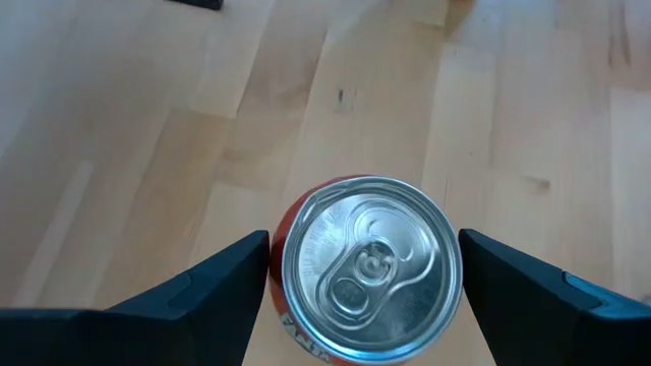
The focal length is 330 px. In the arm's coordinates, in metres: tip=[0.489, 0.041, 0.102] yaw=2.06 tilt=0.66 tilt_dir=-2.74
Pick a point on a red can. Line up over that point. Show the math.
Red can: at (368, 266)
Spot straight below the gripper: (358, 243)
Gap right in the image ≈ 0.001 m
Gap up in the image ≈ -0.009 m
Image right, in the arm's axes = (cos(yaw), sin(yaw)) = (cos(2.06), sin(2.06)) = (-0.470, 0.883)
Image up, in the arm's axes = (-sin(yaw), cos(yaw)) = (-0.883, -0.470)
Move = gap right · image right + gap up · image up = 0.001 · (-0.470, 0.883) + (-0.009) · (-0.883, -0.470) = (0.007, 0.005) m
New position = tip + move = (0.489, 0.041) + (0.007, 0.005) = (0.496, 0.046) m
Length of the move = √(0.007² + 0.005²) = 0.009 m
Lined up before the move (within 0.02 m)? 0.009 < 0.02, so yes
